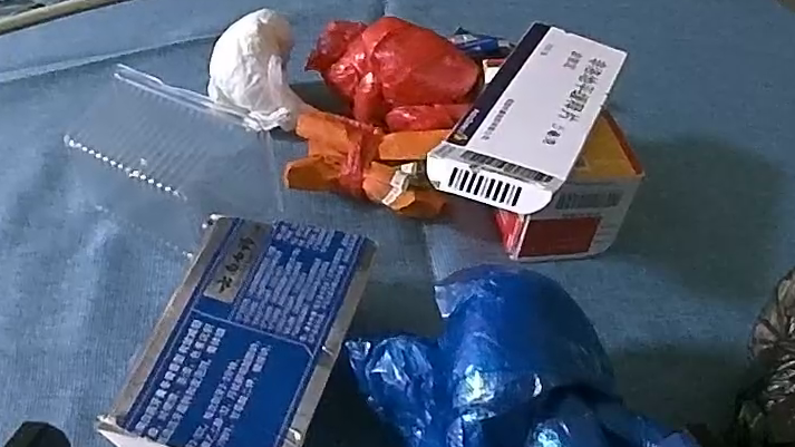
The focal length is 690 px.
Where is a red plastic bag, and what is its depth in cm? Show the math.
Location: (389, 62)
Endpoints: (388, 17), (398, 107)
Size in pixels = √((398 − 388)² + (107 − 17)²) = 91 px
True size ≈ 4.4 cm
Distance = focal length × true size / size in pixels = 690 × 4.4 / 91 = 33.4 cm
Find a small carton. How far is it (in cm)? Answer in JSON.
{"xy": [587, 209], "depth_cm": 27.6}
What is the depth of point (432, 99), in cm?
31.9
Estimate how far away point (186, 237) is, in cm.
27.3
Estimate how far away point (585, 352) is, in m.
0.18
